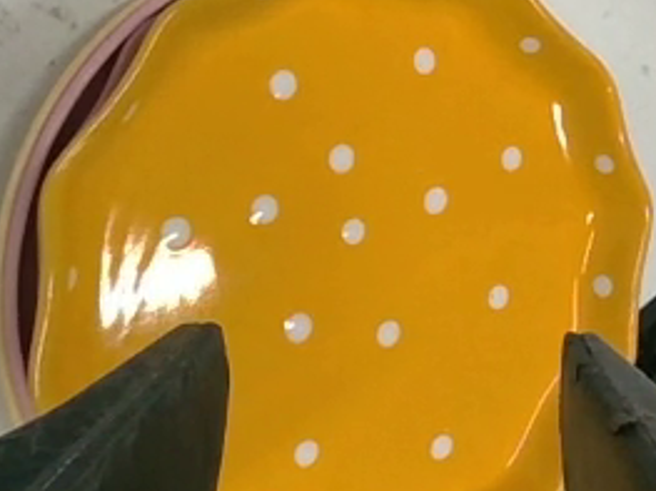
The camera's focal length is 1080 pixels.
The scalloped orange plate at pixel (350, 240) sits 312 millimeters from the camera.
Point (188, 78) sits 279 millimeters from the camera.
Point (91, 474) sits 94 millimeters from the camera.
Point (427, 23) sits 309 millimeters from the camera.
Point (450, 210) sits 326 millimeters from the camera.
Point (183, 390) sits 125 millimeters from the camera.
